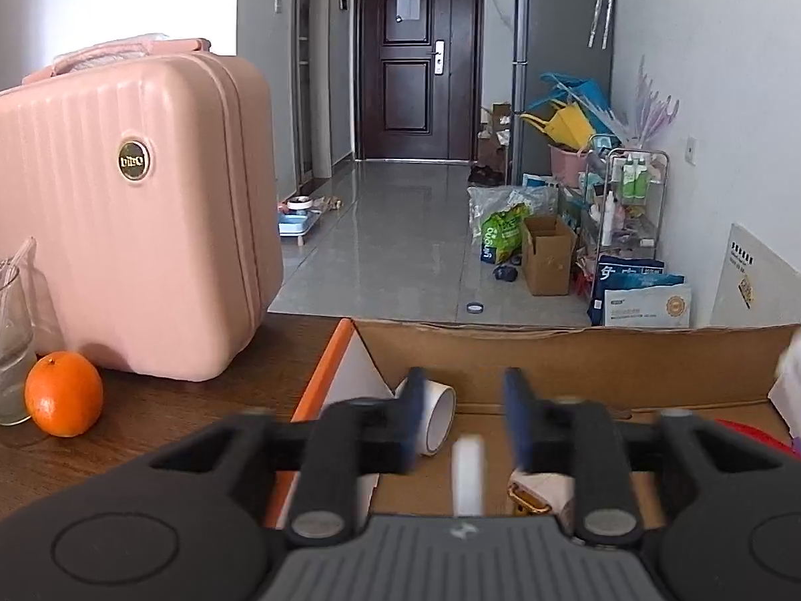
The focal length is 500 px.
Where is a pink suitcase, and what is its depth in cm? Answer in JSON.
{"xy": [136, 171], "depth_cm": 25.7}
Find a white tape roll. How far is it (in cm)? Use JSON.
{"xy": [440, 400], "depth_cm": 28.3}
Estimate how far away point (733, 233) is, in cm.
127.2
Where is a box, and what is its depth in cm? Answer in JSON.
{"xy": [548, 246], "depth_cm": 210.3}
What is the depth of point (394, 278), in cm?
233.4
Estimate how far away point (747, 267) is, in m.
1.180
